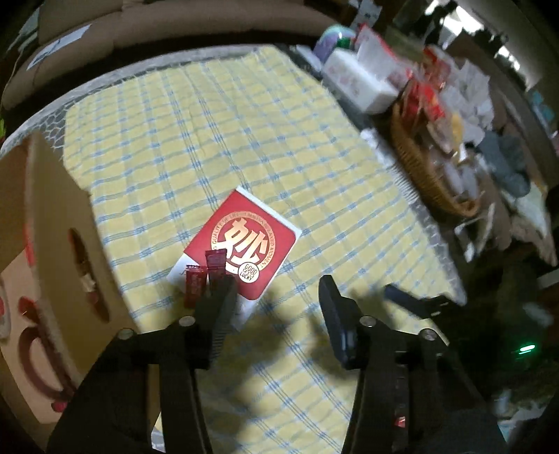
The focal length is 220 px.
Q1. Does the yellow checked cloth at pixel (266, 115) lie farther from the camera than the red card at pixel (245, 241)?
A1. Yes

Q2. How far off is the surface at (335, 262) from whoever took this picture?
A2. Around 0.276 m

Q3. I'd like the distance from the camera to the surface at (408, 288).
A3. Around 0.300 m

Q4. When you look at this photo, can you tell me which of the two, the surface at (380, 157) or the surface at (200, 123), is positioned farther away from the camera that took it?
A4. The surface at (380, 157)

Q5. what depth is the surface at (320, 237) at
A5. Around 0.281 m

